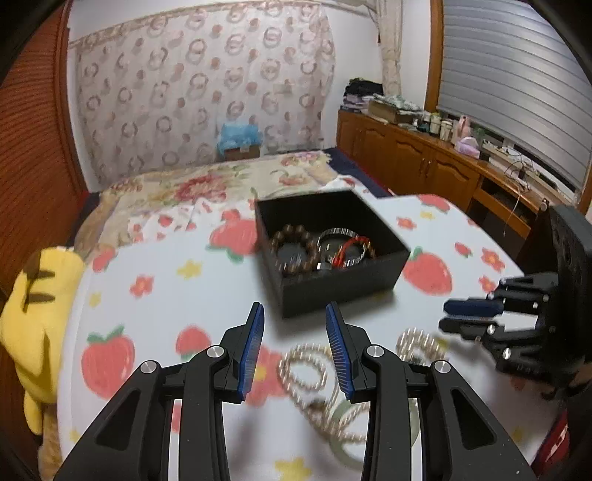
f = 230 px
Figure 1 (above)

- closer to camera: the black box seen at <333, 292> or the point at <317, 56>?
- The black box seen at <333, 292>.
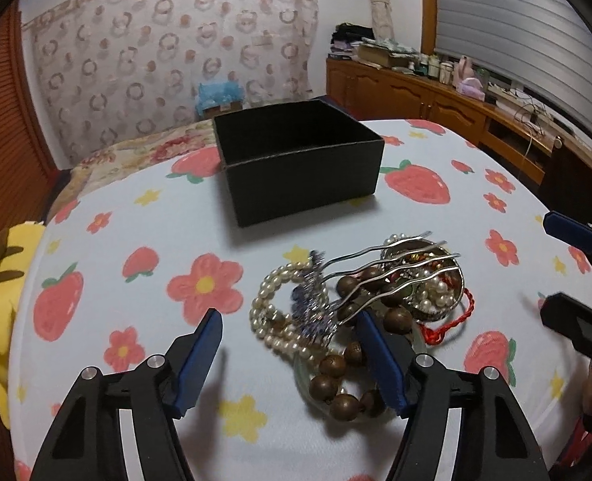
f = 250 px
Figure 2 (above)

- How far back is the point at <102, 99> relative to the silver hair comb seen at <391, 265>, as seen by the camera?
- 1079mm.
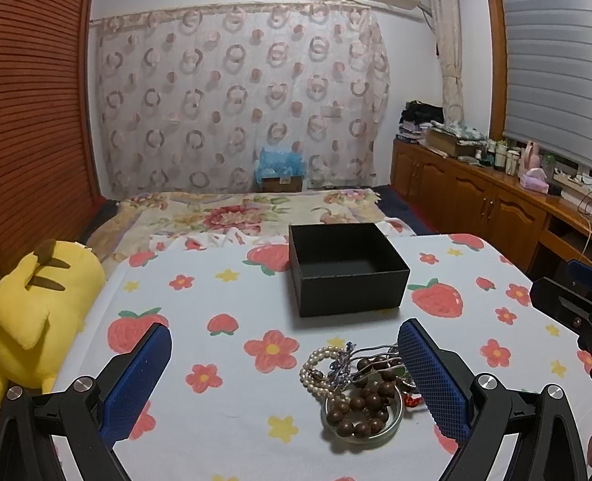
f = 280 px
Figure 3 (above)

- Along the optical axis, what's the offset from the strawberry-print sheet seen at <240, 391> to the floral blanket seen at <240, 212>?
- 1071mm.
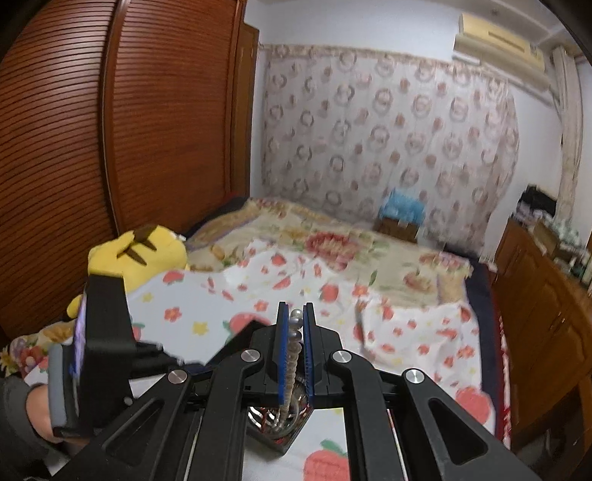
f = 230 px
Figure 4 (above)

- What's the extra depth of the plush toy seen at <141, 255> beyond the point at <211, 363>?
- 387mm.
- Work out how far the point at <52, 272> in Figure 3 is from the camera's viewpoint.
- 456mm.
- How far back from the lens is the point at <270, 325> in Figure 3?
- 305mm.
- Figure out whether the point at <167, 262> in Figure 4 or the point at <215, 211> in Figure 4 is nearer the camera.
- The point at <167, 262> in Figure 4.
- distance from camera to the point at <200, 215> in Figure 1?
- 695mm.
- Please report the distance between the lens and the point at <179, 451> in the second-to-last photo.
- 166mm.
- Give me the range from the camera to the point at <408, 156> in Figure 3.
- 2077mm.
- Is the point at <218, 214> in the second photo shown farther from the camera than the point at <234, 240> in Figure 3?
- No.
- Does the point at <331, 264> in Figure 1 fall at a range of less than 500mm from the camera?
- Yes.
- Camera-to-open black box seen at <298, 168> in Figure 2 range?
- 173mm.
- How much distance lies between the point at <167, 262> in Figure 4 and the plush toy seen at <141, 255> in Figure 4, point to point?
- 93mm.
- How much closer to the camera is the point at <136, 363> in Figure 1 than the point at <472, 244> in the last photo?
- 1446mm.
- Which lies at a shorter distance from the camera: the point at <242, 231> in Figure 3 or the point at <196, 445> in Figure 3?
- The point at <196, 445> in Figure 3.
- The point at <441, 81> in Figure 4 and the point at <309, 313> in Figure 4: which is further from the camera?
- The point at <441, 81> in Figure 4.
